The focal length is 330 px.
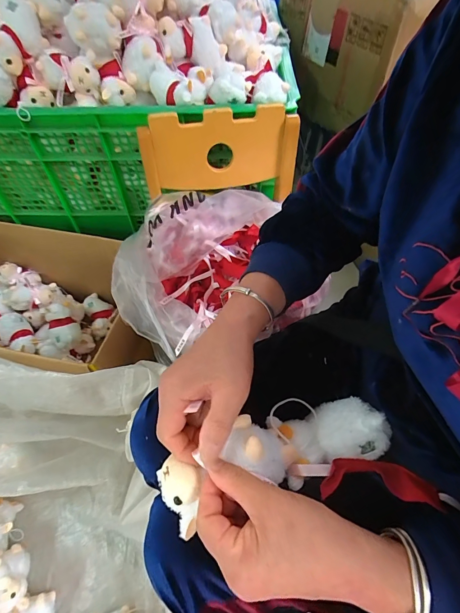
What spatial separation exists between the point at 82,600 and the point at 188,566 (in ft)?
1.733

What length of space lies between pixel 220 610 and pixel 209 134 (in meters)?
0.634

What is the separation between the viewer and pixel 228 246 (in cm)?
65.0

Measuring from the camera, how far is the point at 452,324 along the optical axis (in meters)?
0.232

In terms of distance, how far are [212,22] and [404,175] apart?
561mm

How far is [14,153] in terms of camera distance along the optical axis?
2.151ft

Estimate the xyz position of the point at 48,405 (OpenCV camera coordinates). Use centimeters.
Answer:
(-34.0, 18.6, 61.2)

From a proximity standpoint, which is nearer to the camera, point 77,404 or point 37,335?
point 77,404

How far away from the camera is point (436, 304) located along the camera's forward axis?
0.261m

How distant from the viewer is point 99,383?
0.570 m

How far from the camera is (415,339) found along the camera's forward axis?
0.284m

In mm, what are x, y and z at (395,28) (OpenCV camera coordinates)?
(332, -558, 655)

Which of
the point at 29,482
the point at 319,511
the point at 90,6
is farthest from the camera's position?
the point at 29,482

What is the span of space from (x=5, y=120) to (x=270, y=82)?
1.586 feet

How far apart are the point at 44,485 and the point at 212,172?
2.209ft

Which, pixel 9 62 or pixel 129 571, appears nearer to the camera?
pixel 9 62

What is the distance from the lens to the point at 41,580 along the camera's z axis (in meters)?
0.625

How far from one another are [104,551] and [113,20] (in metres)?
0.971

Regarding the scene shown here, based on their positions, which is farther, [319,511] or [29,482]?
[29,482]

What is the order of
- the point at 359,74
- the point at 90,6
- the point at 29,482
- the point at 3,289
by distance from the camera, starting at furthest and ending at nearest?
the point at 3,289 > the point at 359,74 > the point at 29,482 > the point at 90,6

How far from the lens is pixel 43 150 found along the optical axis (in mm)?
651

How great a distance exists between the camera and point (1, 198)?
745mm

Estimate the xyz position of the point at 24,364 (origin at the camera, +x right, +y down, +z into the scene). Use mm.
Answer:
(-358, 101, 568)
